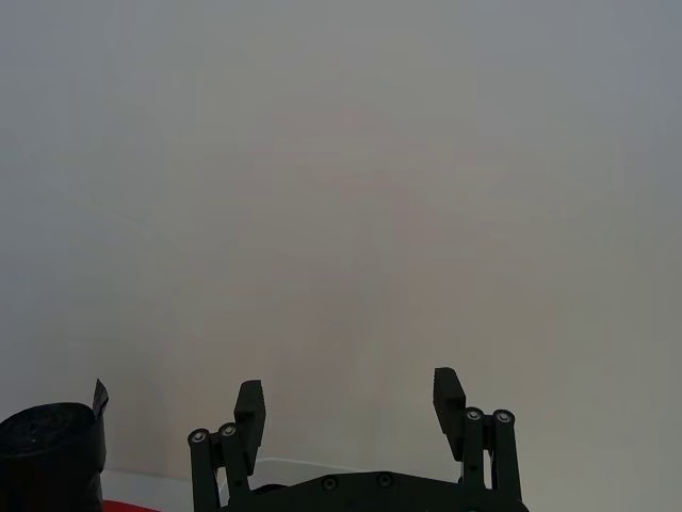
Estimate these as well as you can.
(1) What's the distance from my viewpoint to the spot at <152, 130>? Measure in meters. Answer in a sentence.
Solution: The estimated depth of the spot at <152, 130> from the camera is 0.272 meters.
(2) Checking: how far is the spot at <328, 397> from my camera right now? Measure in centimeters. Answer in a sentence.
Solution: Measured from the camera, the spot at <328, 397> is 33.6 centimeters away.
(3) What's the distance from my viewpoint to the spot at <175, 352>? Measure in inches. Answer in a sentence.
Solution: The z-distance from the camera to the spot at <175, 352> is 13.1 inches.
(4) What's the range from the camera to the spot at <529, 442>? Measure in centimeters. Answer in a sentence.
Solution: The spot at <529, 442> sits 33.5 centimeters from the camera.
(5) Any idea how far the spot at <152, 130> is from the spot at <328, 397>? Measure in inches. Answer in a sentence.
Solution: The spot at <152, 130> and the spot at <328, 397> are 9.2 inches apart.
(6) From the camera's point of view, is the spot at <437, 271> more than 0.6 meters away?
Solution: no
